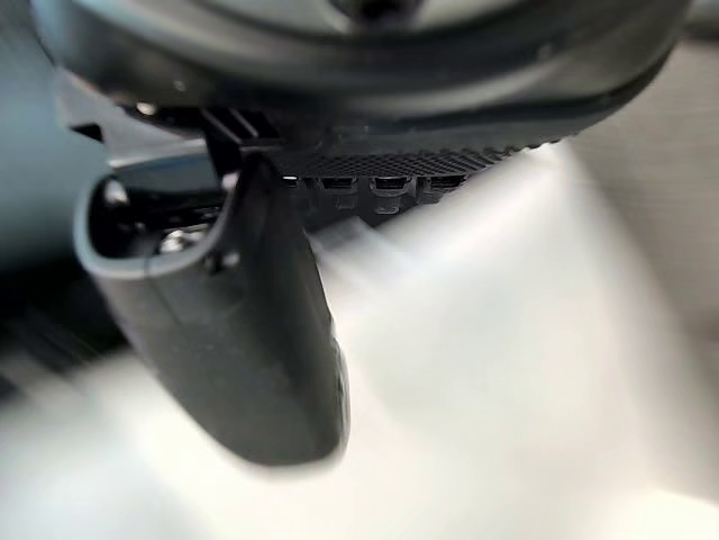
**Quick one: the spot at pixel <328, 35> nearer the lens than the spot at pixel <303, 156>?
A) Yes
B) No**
A

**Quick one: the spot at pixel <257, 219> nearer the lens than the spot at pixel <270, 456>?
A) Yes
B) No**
A

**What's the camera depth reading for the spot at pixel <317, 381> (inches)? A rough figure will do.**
3 inches

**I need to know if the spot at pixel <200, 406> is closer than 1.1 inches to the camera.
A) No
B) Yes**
A

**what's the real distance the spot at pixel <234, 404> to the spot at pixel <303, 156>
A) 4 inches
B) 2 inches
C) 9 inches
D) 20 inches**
B

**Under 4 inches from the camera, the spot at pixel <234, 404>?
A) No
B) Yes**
B

